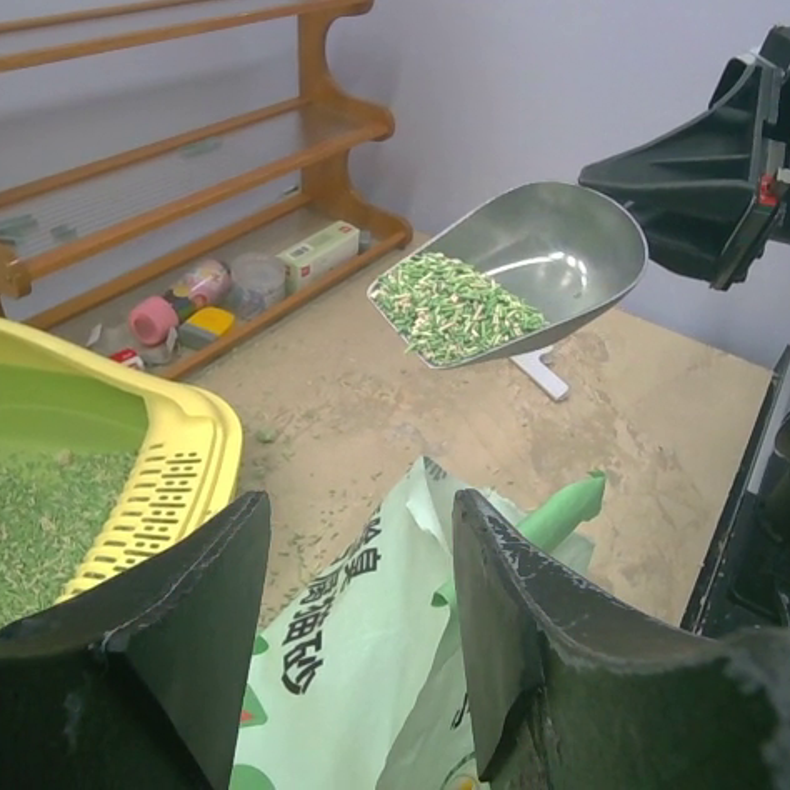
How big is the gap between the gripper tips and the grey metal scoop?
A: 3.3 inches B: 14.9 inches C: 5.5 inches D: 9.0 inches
D
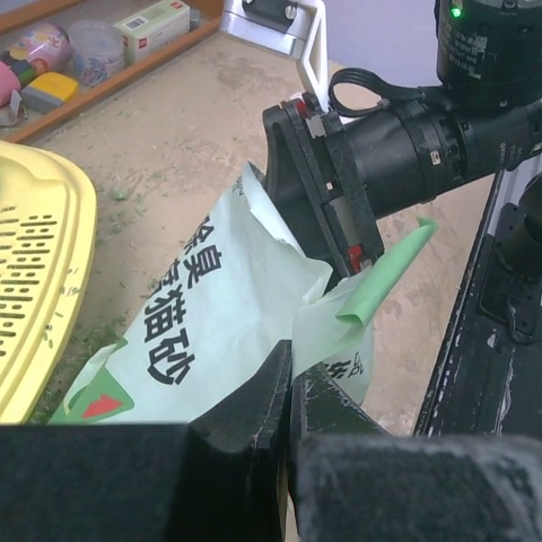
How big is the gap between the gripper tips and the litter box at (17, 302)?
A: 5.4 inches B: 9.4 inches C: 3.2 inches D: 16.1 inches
B
